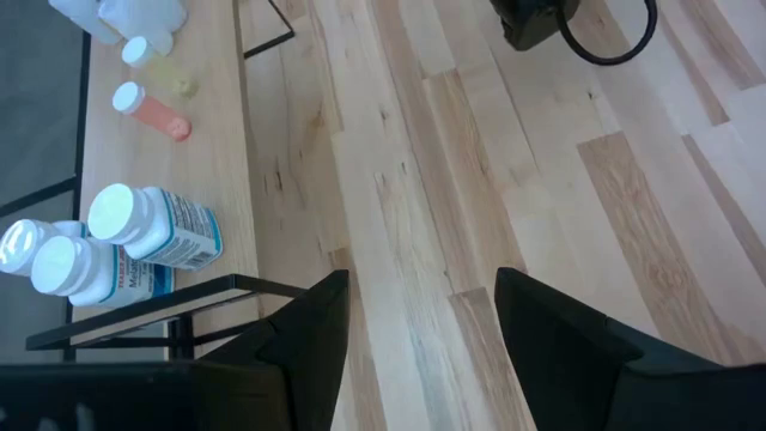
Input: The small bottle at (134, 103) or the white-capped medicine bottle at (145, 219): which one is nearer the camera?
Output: The white-capped medicine bottle.
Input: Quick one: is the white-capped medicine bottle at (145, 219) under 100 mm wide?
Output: Yes.
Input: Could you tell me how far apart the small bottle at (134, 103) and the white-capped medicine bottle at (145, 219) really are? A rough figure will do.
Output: Approximately 122 mm.
